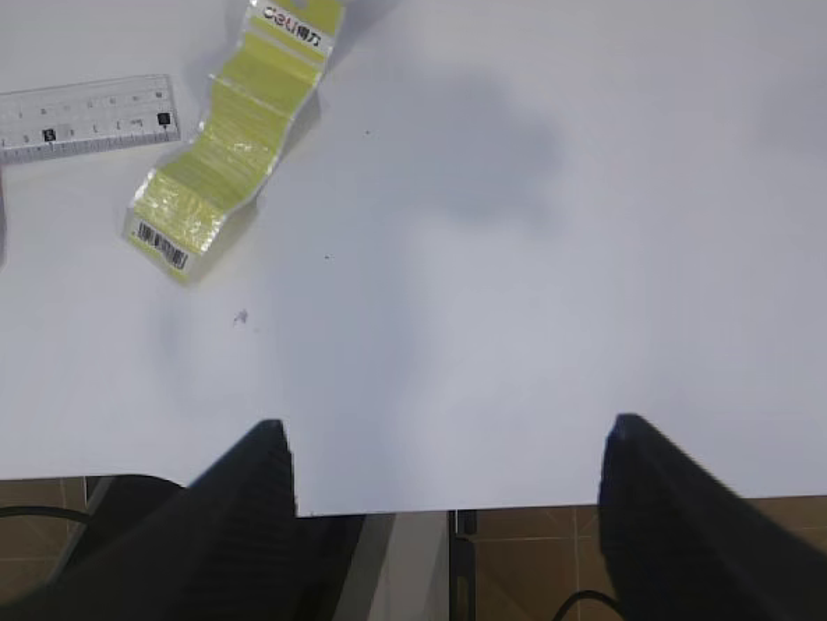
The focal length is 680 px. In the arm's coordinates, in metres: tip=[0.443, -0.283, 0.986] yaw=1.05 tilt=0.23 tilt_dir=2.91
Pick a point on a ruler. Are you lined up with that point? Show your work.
Ruler: at (85, 117)
Spot straight below the gripper: (463, 261)
Gap right in the image ≈ -0.171 m
Gap up in the image ≈ 0.065 m
Image right, in the arm's axes = (cos(yaw), sin(yaw)) = (cos(1.05), sin(1.05)) = (0.498, 0.867)
Image up, in the arm's axes = (-sin(yaw), cos(yaw)) = (-0.867, 0.498)
Move = gap right · image right + gap up · image up = -0.171 · (0.498, 0.867) + 0.065 · (-0.867, 0.498) = (-0.142, -0.116) m
Target = tip + move = (0.443, -0.283) + (-0.142, -0.116) = (0.301, -0.399) m
Distance to move = √((-0.142)² + (-0.116)²) = 0.183 m
Lined up (within 0.02 m)? 0.183 ≥ 0.02, so no
